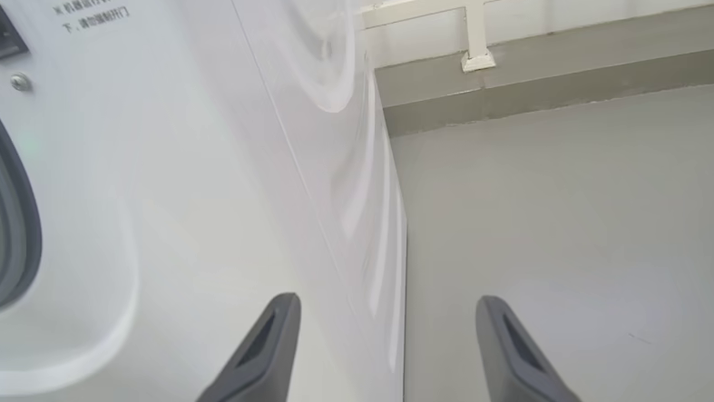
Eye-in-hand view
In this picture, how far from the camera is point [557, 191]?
~695 mm
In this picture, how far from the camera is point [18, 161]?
~233 mm
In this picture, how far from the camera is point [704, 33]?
~862 mm
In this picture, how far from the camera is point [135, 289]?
~259 mm
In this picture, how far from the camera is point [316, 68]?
~312 mm
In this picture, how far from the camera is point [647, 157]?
~708 mm
